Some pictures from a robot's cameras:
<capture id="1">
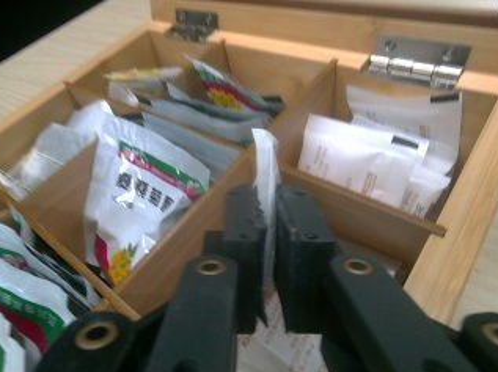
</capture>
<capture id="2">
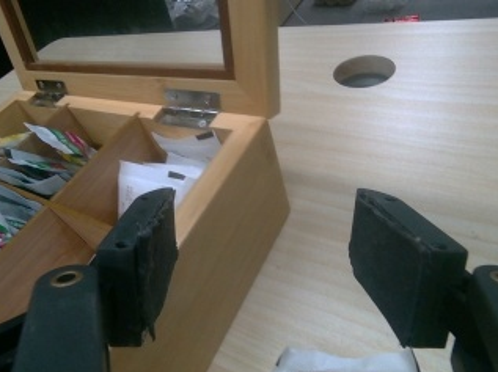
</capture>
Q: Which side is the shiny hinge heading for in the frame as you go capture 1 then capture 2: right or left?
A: left
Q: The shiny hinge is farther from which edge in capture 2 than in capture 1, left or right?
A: right
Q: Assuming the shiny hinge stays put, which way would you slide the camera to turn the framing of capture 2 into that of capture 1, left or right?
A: left
